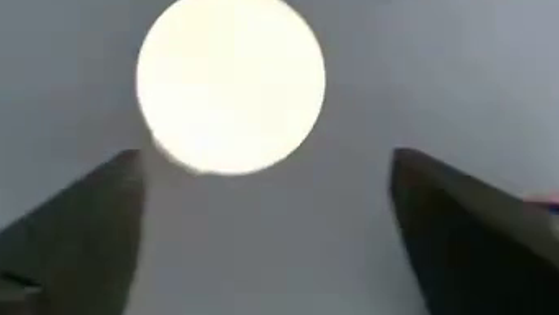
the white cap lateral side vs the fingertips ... left
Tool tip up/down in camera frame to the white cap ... up
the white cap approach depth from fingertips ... 2.5 centimetres
